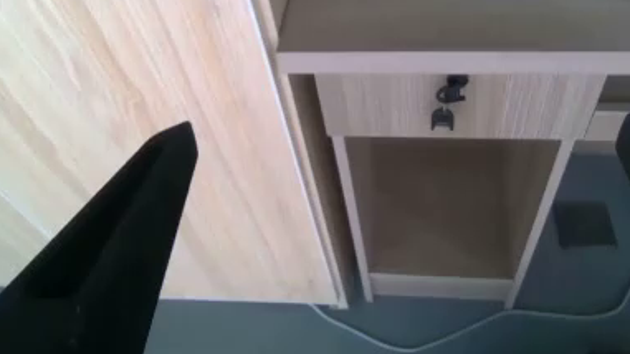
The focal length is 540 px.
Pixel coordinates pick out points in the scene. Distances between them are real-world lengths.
How far are the spot at column 462, row 227 and the spot at column 129, row 53 from each other?
59.8 centimeters
Under 100 centimeters from the camera, the spot at column 129, row 53? Reply YES or NO.
YES
Let me know the depth of the spot at column 422, row 103.
48.9 centimeters
Camera distance of the spot at column 252, row 25?
43.3 centimeters
How far from the spot at column 252, row 25 is the spot at column 33, row 146?
31.3 centimeters
What depth does the camera see the spot at column 33, row 146 at?
60.3 centimeters
